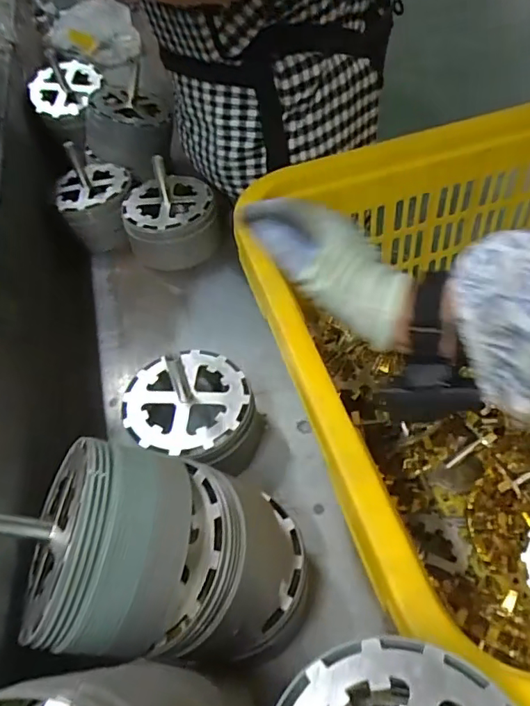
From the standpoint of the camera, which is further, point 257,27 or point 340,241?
point 257,27

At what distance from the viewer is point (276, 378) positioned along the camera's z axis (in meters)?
0.639

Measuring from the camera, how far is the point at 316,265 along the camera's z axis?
14.40 inches

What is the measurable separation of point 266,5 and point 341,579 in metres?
0.643

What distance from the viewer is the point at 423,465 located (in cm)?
70.4

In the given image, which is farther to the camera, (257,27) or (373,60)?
(373,60)

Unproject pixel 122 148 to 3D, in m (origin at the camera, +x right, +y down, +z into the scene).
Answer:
(-0.226, -0.325, 0.831)

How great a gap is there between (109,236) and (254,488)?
1.562ft

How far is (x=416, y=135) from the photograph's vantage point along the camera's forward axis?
66.0 centimetres

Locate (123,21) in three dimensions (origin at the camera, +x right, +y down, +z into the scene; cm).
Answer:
(-34.8, -81.6, 128.8)

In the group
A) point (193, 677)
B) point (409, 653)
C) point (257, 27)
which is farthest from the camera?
point (257, 27)

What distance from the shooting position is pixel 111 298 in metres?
0.749

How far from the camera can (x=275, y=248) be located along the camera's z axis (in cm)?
38.8

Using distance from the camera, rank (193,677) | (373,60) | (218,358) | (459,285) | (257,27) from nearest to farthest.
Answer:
1. (193,677)
2. (459,285)
3. (218,358)
4. (257,27)
5. (373,60)

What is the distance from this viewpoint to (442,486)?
76.9 cm

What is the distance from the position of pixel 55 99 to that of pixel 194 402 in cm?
67.7

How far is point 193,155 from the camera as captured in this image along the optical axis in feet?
2.721

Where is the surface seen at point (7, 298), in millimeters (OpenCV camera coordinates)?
(-272, -58, 555)

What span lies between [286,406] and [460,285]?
0.955ft

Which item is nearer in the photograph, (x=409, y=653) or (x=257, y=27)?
(x=409, y=653)

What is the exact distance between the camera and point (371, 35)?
0.709 meters

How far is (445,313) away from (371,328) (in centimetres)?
5.1

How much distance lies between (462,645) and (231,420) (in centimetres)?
26.7
